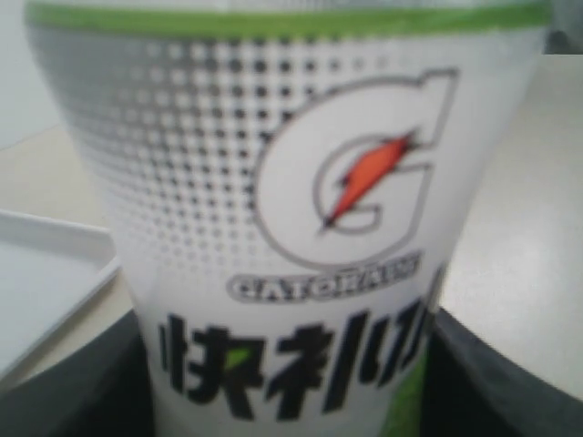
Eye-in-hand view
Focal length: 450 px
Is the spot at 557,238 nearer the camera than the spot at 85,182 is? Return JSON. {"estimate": true}
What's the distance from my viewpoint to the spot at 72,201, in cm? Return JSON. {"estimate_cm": 32.8}
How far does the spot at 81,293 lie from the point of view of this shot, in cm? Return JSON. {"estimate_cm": 22.7}
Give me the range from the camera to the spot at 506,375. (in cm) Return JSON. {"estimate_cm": 7.0}
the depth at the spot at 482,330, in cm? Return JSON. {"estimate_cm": 19.2}
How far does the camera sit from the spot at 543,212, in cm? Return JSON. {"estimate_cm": 27.0}
